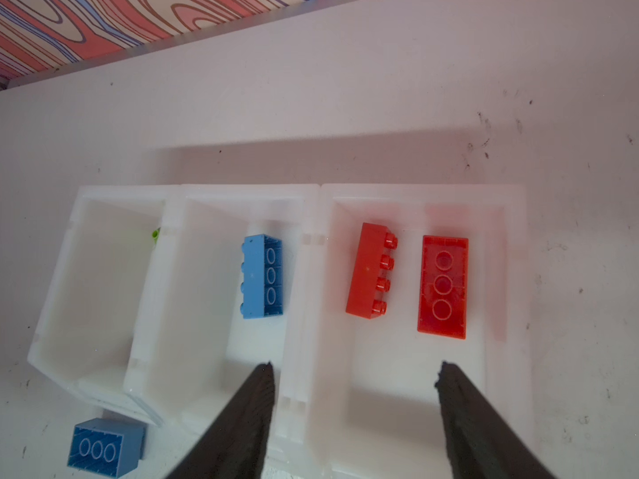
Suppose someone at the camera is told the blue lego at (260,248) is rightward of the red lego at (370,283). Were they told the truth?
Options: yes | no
no
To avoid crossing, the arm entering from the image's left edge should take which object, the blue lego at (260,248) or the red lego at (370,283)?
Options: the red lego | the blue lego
the blue lego
